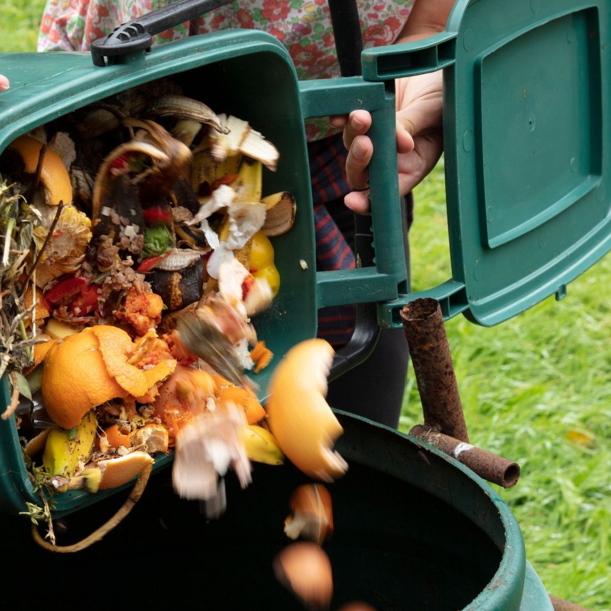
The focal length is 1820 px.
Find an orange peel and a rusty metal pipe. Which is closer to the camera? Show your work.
Orange peel: at (306, 409), depth ≈ 96.2 cm
Rusty metal pipe: at (433, 367), depth ≈ 112.0 cm
Depths: 96.2 < 112.0
Answer: orange peel
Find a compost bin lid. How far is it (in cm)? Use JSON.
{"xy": [536, 121], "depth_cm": 113.0}
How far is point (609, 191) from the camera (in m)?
1.22
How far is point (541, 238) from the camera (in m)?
1.16
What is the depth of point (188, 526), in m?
1.16
